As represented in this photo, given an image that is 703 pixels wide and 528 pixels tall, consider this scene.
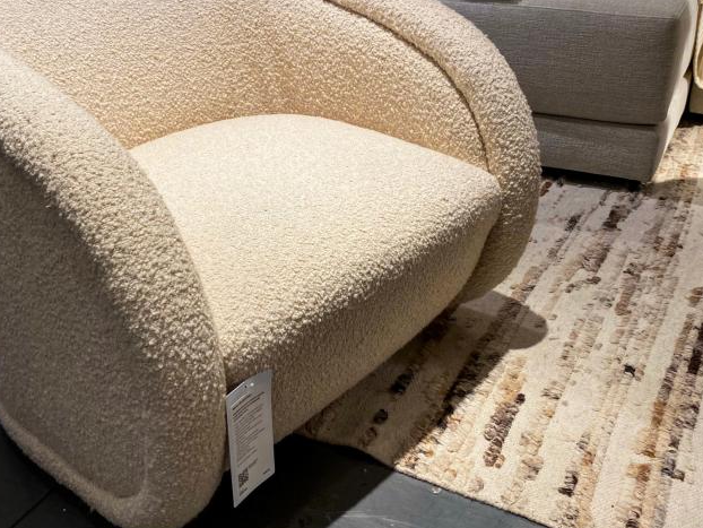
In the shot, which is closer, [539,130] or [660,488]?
[660,488]

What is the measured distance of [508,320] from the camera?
4.62ft

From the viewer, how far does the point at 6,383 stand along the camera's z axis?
3.26 ft

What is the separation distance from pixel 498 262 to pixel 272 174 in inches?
15.6

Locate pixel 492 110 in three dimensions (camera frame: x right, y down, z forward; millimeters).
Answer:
(192, -210, 1104)

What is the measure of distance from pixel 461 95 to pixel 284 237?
377mm

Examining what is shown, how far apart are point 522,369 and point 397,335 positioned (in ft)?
1.04

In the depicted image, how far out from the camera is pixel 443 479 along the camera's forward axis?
3.49ft

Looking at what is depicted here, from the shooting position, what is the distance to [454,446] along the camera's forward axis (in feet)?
3.68

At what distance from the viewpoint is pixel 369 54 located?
1151mm

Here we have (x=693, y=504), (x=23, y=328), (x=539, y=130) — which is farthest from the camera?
(x=539, y=130)

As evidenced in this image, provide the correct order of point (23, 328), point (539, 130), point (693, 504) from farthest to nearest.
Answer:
point (539, 130), point (693, 504), point (23, 328)

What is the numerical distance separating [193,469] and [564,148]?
1402 millimetres

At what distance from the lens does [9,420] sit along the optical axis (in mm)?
1043

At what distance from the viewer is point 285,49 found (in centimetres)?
123

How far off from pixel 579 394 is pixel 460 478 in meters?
0.27

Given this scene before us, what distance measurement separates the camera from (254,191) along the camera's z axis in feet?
3.19

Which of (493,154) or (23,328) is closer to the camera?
(23,328)

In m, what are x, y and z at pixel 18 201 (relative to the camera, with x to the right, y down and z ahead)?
(-0.31, -0.06, 0.74)

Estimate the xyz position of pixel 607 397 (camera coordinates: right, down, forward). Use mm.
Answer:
(375, 194, 1220)

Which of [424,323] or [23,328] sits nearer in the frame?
[23,328]

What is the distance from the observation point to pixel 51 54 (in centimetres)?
105

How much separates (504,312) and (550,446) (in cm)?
35
